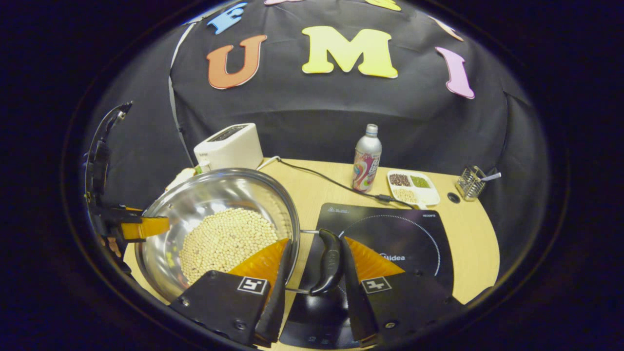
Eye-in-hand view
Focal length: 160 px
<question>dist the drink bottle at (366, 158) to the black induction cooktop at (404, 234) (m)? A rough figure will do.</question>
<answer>0.21 meters</answer>
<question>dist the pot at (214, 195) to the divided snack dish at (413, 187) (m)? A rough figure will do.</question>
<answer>0.50 meters</answer>
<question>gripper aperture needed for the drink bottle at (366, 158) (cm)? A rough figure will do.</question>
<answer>6 centimeters</answer>
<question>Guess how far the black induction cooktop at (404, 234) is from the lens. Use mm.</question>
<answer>247 millimeters</answer>
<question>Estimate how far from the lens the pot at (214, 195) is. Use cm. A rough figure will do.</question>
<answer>24 centimeters</answer>
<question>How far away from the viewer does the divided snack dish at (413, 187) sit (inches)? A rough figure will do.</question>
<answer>16 inches</answer>
